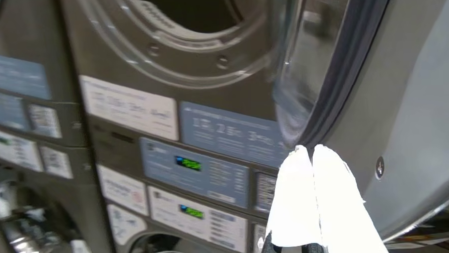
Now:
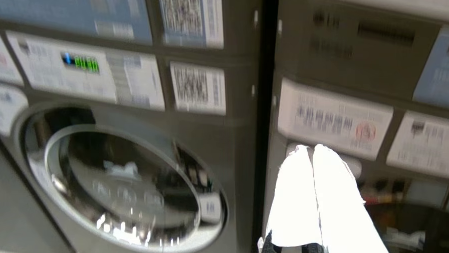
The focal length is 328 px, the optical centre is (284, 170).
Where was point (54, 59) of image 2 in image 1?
[174, 206]
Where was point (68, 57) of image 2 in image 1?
[184, 207]
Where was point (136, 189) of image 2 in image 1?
out of view
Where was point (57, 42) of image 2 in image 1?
[180, 196]
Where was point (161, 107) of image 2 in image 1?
[242, 251]
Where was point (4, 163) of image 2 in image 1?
out of view
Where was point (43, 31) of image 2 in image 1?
[173, 189]
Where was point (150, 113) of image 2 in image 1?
out of view
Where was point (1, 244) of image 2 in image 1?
out of view
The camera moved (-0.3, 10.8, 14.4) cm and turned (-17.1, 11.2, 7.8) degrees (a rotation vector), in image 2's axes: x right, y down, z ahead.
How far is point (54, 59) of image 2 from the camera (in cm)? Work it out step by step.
Same point in image 1: (174, 206)
Lens distortion: small
Corrected for the turn = (174, 206) rotated by (17.1, -11.2, -7.8) degrees = (95, 127)
Shift in y = 127 - 59 = 68 px
Pixels from centre = 127 - 170 = -43 px
Depth = (focal length × move down - pixels from centre × move ahead) / shift = (328 × 10.8 - (-43) × 14.4) / 68 = (3542.4 - (-619.2)) / 68 = 4161.6 / 68 = 61.2 cm
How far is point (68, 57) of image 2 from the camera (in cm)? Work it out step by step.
Same point in image 1: (184, 207)
Lens distortion: small
Corrected for the turn = (184, 207) rotated by (17.1, -11.2, -7.8) degrees = (107, 126)
Shift in y = 126 - 57 = 69 px
Pixels from centre = 126 - 170 = -44 px
Depth = (focal length × move down - pixels from centre × move ahead) / shift = (328 × 10.8 - (-44) × 14.4) / 69 = (3542.4 - (-633.6)) / 69 = 4176 / 69 = 60.5 cm
